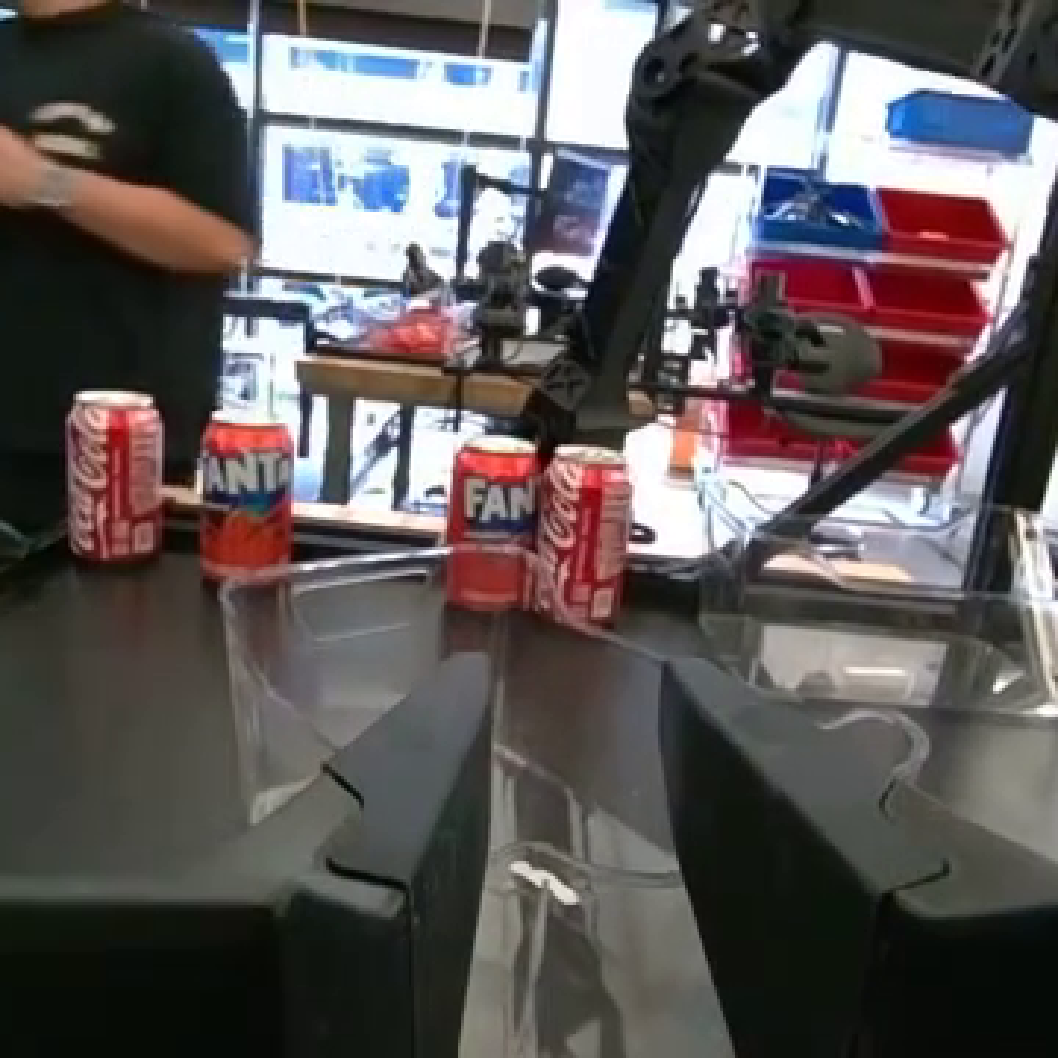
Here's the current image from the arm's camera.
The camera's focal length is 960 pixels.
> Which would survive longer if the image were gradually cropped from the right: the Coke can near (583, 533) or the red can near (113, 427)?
The red can.
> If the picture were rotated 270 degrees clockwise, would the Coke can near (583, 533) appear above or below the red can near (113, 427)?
Above.
